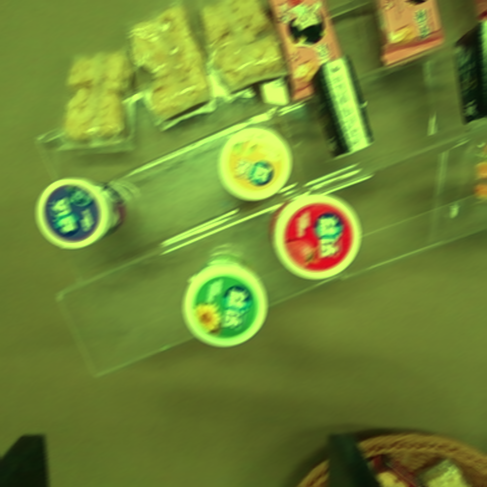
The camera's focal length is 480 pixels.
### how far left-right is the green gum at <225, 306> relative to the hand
0.4 inches right.

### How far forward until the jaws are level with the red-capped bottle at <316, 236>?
6.4 inches.

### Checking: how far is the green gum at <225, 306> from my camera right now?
12.5 inches.

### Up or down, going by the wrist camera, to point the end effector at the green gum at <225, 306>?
Up.

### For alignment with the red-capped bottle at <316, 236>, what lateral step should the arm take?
2.7 inches right.

